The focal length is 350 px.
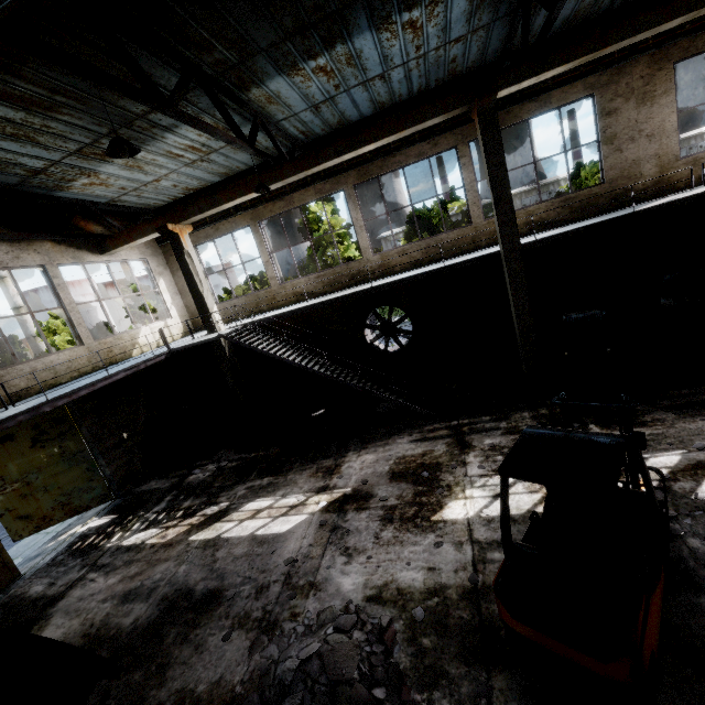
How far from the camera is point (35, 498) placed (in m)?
10.7

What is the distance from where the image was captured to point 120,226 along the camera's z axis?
13.1 m

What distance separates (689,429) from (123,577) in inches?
476

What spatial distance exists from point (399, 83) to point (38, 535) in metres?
18.4

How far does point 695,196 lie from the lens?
8.97 m

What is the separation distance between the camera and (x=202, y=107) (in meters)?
8.77

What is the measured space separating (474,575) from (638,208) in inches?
407

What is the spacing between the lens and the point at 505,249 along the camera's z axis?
31.8ft

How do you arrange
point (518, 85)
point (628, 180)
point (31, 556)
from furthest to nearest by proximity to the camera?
point (628, 180)
point (31, 556)
point (518, 85)

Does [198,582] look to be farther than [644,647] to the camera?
Yes

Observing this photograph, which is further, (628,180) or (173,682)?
(628,180)

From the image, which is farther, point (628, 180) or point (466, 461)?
point (628, 180)

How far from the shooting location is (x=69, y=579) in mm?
8164

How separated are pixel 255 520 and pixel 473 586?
201 inches

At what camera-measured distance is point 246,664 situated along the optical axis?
505cm

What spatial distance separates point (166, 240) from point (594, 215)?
1629 centimetres

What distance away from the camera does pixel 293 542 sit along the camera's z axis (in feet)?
23.5

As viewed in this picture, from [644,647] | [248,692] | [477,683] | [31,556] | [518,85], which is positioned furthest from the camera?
[31,556]

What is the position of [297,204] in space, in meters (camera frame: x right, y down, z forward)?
(-2.10, -5.69, 13.55)

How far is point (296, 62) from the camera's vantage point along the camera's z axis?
8.14 m

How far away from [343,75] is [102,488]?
14165 millimetres

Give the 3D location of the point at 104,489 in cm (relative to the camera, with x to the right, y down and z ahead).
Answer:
(-800, 442, 1136)

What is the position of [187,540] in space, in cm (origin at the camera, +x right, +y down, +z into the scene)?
(-387, 441, 827)
